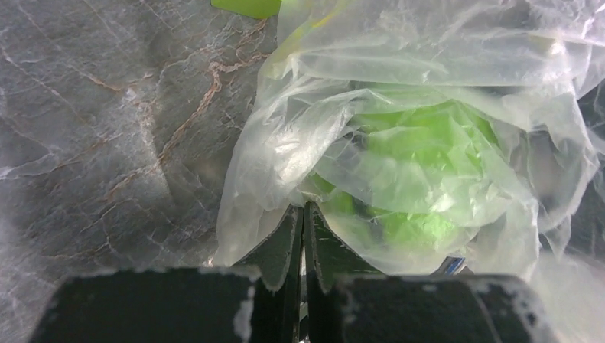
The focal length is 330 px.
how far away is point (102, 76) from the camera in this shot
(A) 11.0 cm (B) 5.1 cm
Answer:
(A)
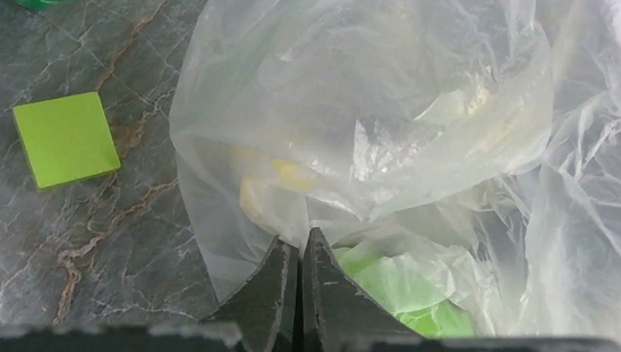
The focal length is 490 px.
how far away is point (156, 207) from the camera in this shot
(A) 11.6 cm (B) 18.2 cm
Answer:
(B)
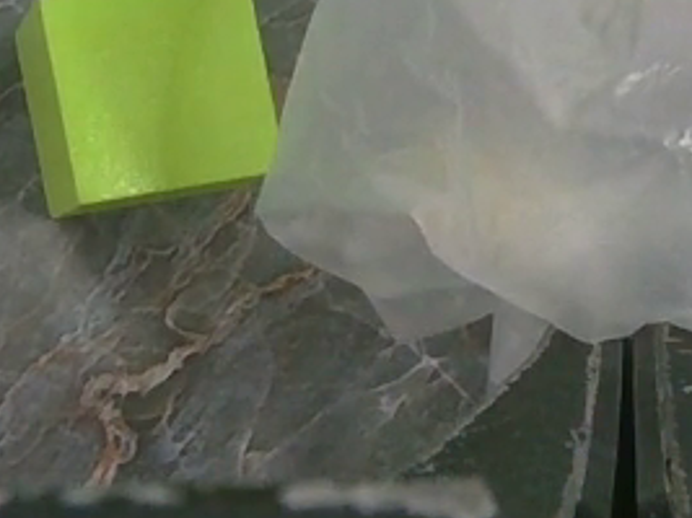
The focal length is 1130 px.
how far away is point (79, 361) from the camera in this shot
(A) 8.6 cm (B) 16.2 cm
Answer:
(B)
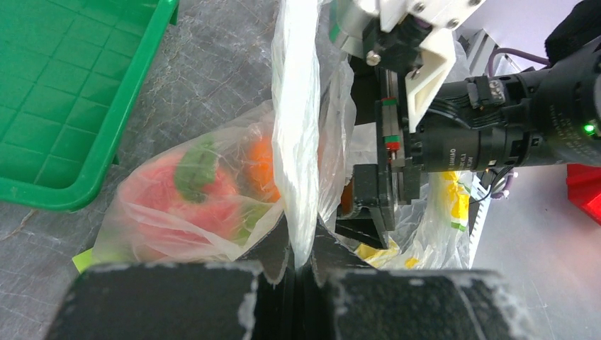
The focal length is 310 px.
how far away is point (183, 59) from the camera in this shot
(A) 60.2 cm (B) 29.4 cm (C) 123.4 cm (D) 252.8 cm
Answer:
(B)
